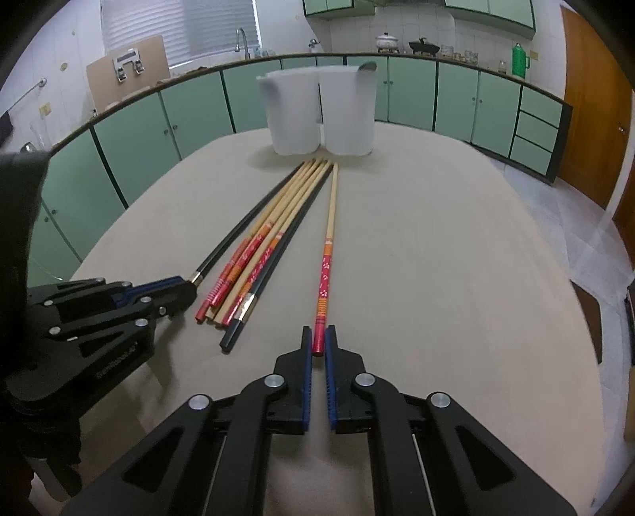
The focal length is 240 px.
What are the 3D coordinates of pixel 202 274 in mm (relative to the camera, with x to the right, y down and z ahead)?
(-88, 3, 171)

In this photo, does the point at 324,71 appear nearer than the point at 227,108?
Yes

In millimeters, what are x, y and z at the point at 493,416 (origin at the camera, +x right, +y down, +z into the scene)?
(93, 77, 86)

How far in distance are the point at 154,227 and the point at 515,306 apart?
0.353 m

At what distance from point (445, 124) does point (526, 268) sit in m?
2.163

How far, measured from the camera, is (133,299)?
4.54 inches

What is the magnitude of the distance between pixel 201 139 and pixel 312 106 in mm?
1387

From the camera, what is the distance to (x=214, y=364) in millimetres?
125

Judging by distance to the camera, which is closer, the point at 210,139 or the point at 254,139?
the point at 254,139

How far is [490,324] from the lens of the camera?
12.2cm

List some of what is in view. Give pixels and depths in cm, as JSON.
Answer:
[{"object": "lone bamboo chopstick", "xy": [328, 246], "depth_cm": 17.3}]

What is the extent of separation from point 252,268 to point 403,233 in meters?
0.119

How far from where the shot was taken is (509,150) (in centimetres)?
134.7

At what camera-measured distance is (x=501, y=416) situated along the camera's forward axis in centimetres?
8.4

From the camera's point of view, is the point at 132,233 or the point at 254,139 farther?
the point at 254,139

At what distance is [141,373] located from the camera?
120 mm

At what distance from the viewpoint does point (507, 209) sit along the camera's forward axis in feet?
0.656

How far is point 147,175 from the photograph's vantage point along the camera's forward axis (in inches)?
42.96
